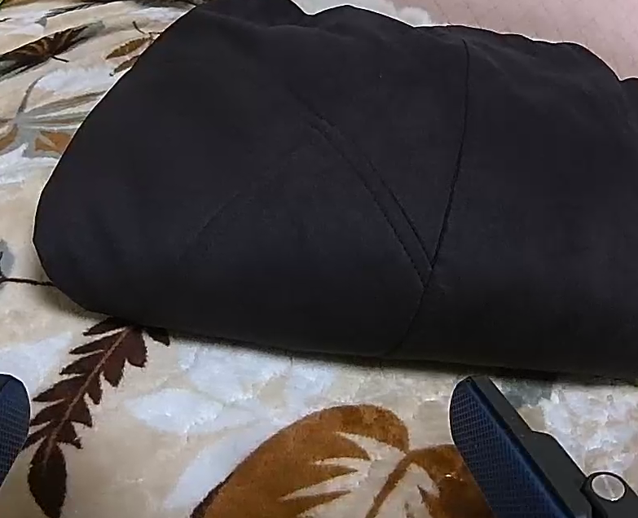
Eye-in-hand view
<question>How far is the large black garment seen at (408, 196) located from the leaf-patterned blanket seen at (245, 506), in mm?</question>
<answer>Roughly 138 mm.</answer>
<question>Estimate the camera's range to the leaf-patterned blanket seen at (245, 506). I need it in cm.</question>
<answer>Looks like 17.4 cm.</answer>
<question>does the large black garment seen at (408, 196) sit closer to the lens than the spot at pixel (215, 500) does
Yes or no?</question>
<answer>No.</answer>
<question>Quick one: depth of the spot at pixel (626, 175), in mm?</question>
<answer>It's 227 mm away.</answer>
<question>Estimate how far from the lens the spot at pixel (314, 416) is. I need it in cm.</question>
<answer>Close to 21.2 cm.</answer>
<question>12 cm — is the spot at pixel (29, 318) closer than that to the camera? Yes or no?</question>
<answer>No.</answer>
